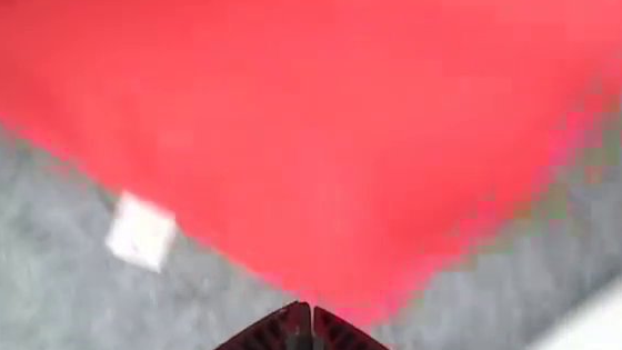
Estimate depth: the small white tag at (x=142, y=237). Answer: That's 18.5 centimeters.
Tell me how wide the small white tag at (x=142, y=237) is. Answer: Roughly 2.2 centimeters.
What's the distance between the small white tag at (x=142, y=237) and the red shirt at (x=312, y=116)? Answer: They're about 7.7 centimeters apart.
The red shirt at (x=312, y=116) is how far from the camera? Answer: Looks like 16.5 centimeters.
